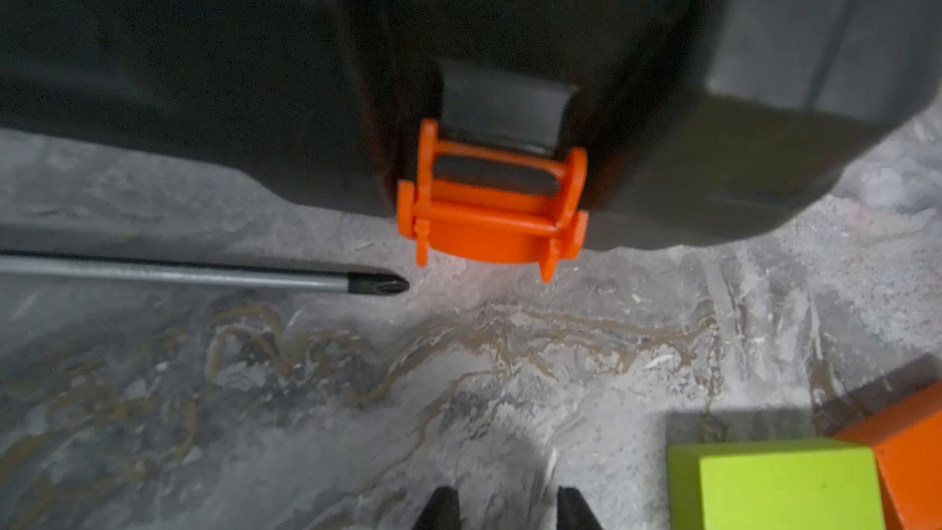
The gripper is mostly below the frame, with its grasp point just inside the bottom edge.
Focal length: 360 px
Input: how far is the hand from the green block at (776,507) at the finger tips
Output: about 0.072 m
